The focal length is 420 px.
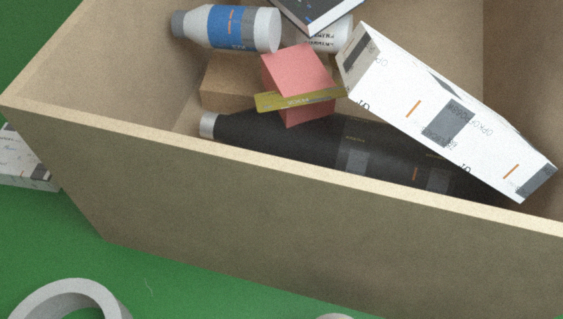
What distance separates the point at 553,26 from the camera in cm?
40.5

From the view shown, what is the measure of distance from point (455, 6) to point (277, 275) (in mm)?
541

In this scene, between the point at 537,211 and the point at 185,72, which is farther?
the point at 185,72

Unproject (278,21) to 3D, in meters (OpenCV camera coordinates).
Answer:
(-0.003, -0.141, 0.433)

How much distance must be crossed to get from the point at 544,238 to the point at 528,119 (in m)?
0.22

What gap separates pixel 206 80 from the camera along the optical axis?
0.53 metres

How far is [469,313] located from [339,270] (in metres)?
0.11

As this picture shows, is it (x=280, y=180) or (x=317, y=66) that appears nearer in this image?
(x=280, y=180)

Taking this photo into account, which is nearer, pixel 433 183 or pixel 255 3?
pixel 433 183

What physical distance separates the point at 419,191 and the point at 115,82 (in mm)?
287

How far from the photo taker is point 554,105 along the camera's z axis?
366mm

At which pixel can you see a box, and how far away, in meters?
[439,113], 0.303 meters

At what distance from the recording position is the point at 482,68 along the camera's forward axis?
1.995 feet

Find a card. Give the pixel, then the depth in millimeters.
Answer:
[309, 97], 394 millimeters

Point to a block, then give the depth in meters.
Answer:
[297,80], 0.417 meters

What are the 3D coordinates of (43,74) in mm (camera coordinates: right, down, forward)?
(-167, -59, 297)

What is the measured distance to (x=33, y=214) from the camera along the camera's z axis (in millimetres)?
471

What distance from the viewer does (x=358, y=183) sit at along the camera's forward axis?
243 mm

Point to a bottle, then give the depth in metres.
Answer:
(230, 27), 0.417 metres

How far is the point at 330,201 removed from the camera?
0.26 metres

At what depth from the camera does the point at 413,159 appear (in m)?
0.41
